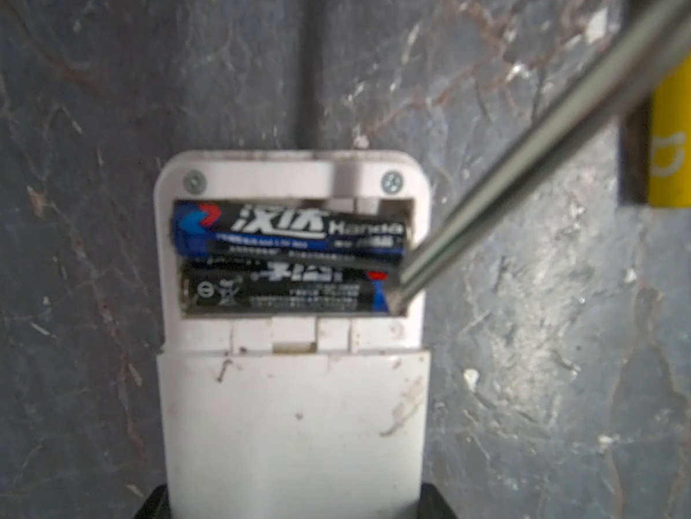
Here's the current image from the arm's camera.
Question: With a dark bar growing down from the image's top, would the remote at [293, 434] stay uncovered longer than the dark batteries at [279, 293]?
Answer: Yes.

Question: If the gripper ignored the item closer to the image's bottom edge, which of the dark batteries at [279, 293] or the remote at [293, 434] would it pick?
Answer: The dark batteries.

